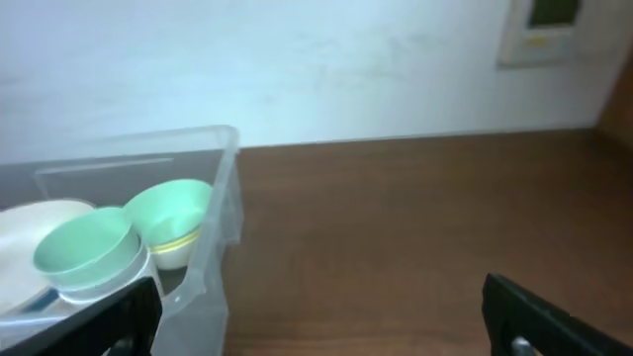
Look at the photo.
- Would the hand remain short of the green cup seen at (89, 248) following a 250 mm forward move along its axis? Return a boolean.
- false
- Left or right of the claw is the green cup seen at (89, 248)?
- left
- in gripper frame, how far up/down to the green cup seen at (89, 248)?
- 114 mm down
